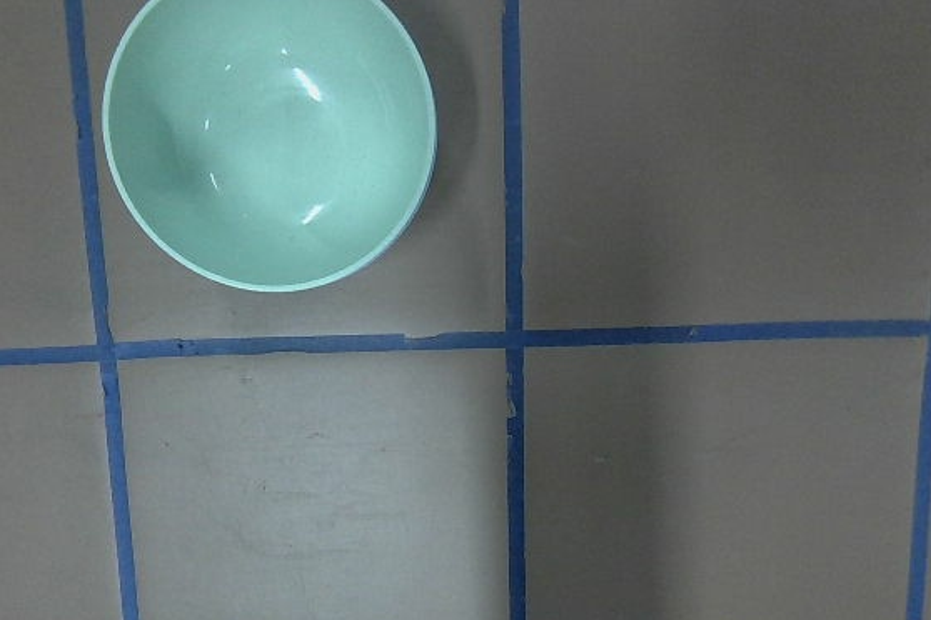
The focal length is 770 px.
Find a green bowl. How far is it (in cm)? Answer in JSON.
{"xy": [271, 114], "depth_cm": 42.4}
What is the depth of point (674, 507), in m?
0.46
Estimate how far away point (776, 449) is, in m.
0.45
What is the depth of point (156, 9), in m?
0.35
